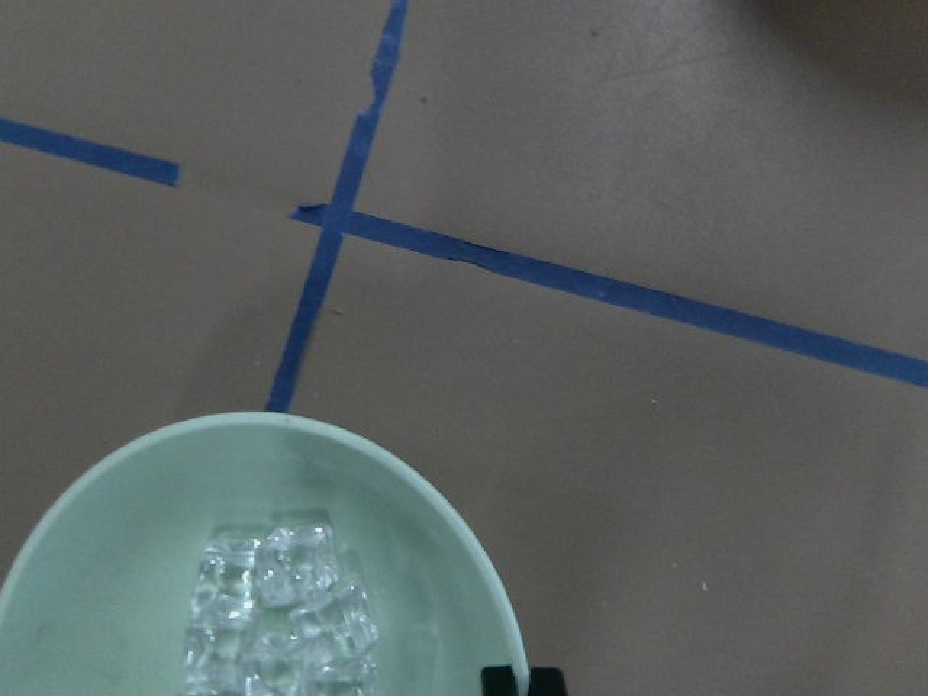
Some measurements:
<question>To shove the ice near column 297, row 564 toward the middle of the image, which side of it do you press on, right or left?
(A) left
(B) right</question>
<answer>A</answer>
<question>Suppose the picture is shown in a mirror. Does the ice then appear on the right?
(A) yes
(B) no</question>
<answer>A</answer>
